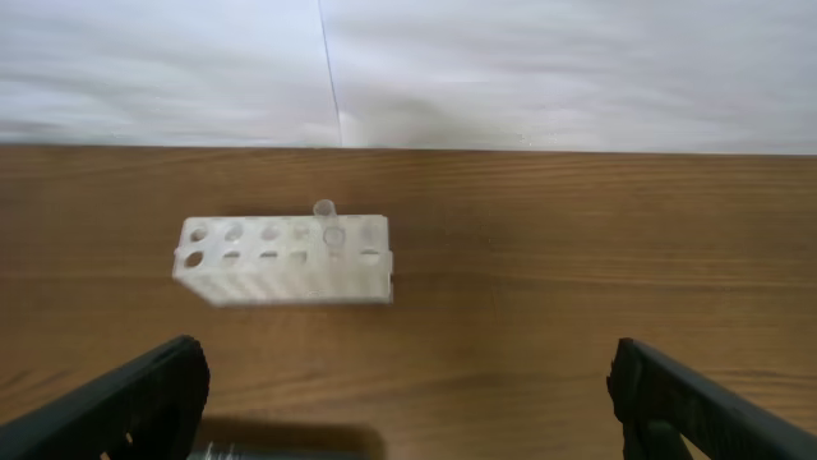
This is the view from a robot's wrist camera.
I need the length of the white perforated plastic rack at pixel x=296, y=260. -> Roughly 7.4 inches
